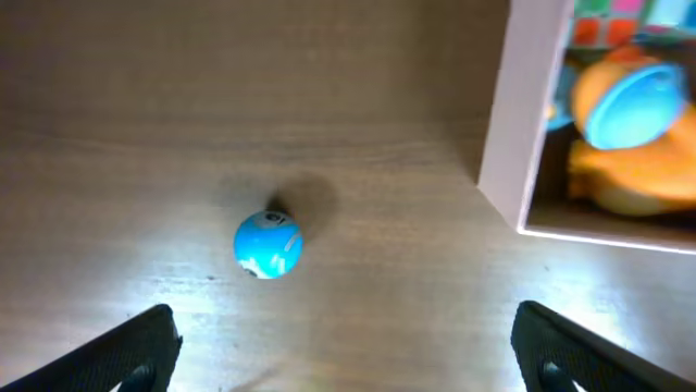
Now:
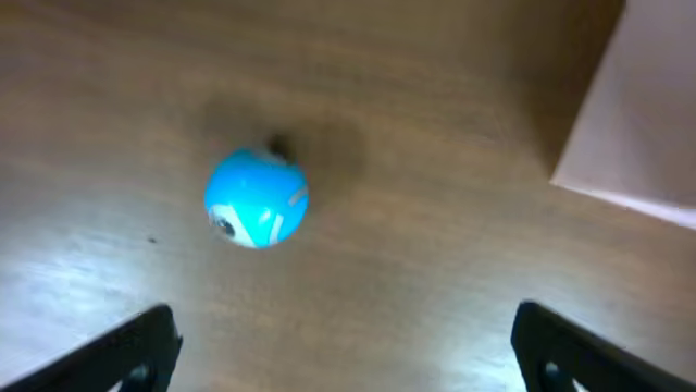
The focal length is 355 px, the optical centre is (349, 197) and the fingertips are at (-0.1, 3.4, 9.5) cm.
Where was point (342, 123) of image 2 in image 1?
[314, 178]
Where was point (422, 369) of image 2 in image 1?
[415, 332]
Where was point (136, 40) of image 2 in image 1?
[162, 151]
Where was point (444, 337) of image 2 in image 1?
[424, 309]
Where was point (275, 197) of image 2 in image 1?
[276, 248]
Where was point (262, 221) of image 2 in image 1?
[272, 264]
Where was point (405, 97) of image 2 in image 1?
[354, 150]
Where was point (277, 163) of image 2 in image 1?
[272, 226]
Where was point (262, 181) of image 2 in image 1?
[265, 239]
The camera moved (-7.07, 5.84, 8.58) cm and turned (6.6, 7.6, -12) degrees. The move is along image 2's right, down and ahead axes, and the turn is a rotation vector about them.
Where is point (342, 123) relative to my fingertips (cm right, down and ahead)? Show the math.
In image 1: (314, 178)
Lens distortion: small
Without the rotation = (314, 178) rotated by (-6.6, -7.6, 12) degrees = (266, 207)
Disparity in y = 207 - 123 = 84 px
Pixels from centre = 207 - 197 = 10 px
Depth = (focal length * move down - pixels from centre * move ahead) / disparity = (355 * 5.84 - 10 * 8.58) / 84 = (2073.2 - 85.8) / 84 = 1987.4 / 84 = 23.7 cm
Right of the camera = (x - centre x) * depth / focal length = (342 - 349) * 23.7 / 355 = -0.5 cm
Down from the camera = (y - centre y) * depth / focal length = (123 - 197) * 23.7 / 355 = -4.9 cm
From the fingertips = (right, down, depth) - fingertips = (-0.5, -4.9, 23.7) - (-0.1, 3.4, 9.5) = (-0.4, -8.3, 14.2) cm
Would closing now pinch that exact spot? no
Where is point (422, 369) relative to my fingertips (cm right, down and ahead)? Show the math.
In image 1: (415, 332)
Lens distortion: small
Without the rotation = (415, 332) rotated by (-6.6, -7.6, 12) degrees = (335, 386)
Disparity in x = 335 - 422 = -87 px
Pixels from centre = 335 - 349 = -14 px
Depth = (focal length * move right - pixels from centre * move ahead) / disparity = (355 * (-7.07) - (-14) * 8.58) / (-87) = (-2509.85 - (-120.12)) / (-87) = -2389.73 / (-87) = 27.5 cm
Right of the camera: about 5.7 cm
Down from the camera: about 13.5 cm
From the fingertips = (right, down, depth) - fingertips = (5.7, 13.5, 27.5) - (-0.1, 3.4, 9.5) = (5.8, 10.1, 18.0) cm
Would closing now pinch that exact spot? no
